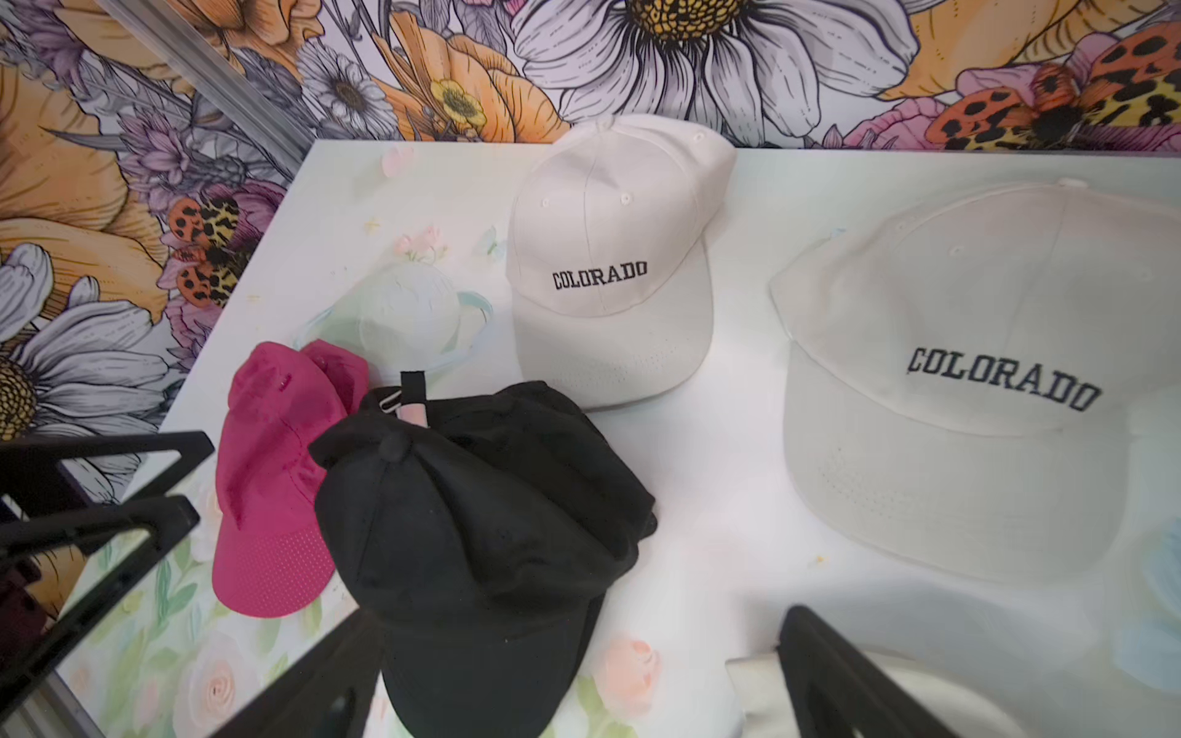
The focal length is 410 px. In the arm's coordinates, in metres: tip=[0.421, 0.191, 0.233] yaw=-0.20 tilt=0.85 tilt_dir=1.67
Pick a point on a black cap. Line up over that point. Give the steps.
Black cap: pixel (486, 516)
Going straight down, the gripper lands at: (683, 568)
Offset right in the image ≈ -0.082 m
Offset up in the image ≈ 0.027 m
Image right, in the arm's axes = (cos(yaw), sin(yaw)) = (cos(-0.20), sin(-0.20)) = (0.980, -0.199)
Image up, in the arm's axes = (-sin(yaw), cos(yaw)) = (0.199, 0.980)
Move = offset right × image right + offset up × image up = -0.082 × (0.980, -0.199) + 0.027 × (0.199, 0.980) = (-0.075, 0.043) m
New position = tip + move = (0.421, 0.191) + (-0.075, 0.043) = (0.346, 0.234) m
Length of the move = √((-0.075)² + 0.043²) = 0.086 m
Lined up to begin with (within 0.02 m)? 0.086 ≥ 0.02, so no
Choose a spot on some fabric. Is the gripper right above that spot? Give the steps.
Fabric: pixel (617, 203)
Going straight down, the gripper lands at: (683, 568)
Offset right in the image ≈ -0.019 m
Offset up in the image ≈ 0.228 m
Image right, in the arm's axes = (cos(yaw), sin(yaw)) = (cos(-0.20), sin(-0.20)) = (0.980, -0.199)
Image up, in the arm's axes = (-sin(yaw), cos(yaw)) = (0.199, 0.980)
Move = offset right × image right + offset up × image up = -0.019 × (0.980, -0.199) + 0.228 × (0.199, 0.980) = (0.027, 0.227) m
New position = tip + move = (0.421, 0.191) + (0.027, 0.227) = (0.448, 0.418) m
Length of the move = √(0.027² + 0.227²) = 0.229 m
Lined up (within 0.02 m)? 0.229 ≥ 0.02, so no
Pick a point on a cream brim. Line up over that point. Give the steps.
Cream brim: pixel (612, 360)
Going straight down, the gripper lands at: (683, 568)
Offset right in the image ≈ -0.046 m
Offset up in the image ≈ 0.152 m
Image right, in the arm's axes = (cos(yaw), sin(yaw)) = (cos(-0.20), sin(-0.20)) = (0.980, -0.199)
Image up, in the arm's axes = (-sin(yaw), cos(yaw)) = (0.199, 0.980)
Move = offset right × image right + offset up × image up = -0.046 × (0.980, -0.199) + 0.152 × (0.199, 0.980) = (-0.015, 0.158) m
New position = tip + move = (0.421, 0.191) + (-0.015, 0.158) = (0.406, 0.349) m
Length of the move = √((-0.015)² + 0.158²) = 0.159 m
Lined up to begin with (within 0.02 m)? 0.159 ≥ 0.02, so no
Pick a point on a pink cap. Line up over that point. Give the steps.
Pink cap: pixel (293, 390)
Going straight down, the gripper lands at: (683, 568)
Offset right in the image ≈ -0.323 m
Offset up in the image ≈ 0.133 m
Image right, in the arm's axes = (cos(yaw), sin(yaw)) = (cos(-0.20), sin(-0.20)) = (0.980, -0.199)
Image up, in the arm's axes = (-sin(yaw), cos(yaw)) = (0.199, 0.980)
Move = offset right × image right + offset up × image up = -0.323 × (0.980, -0.199) + 0.133 × (0.199, 0.980) = (-0.290, 0.195) m
New position = tip + move = (0.421, 0.191) + (-0.290, 0.195) = (0.131, 0.386) m
Length of the move = √((-0.290)² + 0.195²) = 0.349 m
Lined up to begin with (within 0.02 m)? 0.349 ≥ 0.02, so no
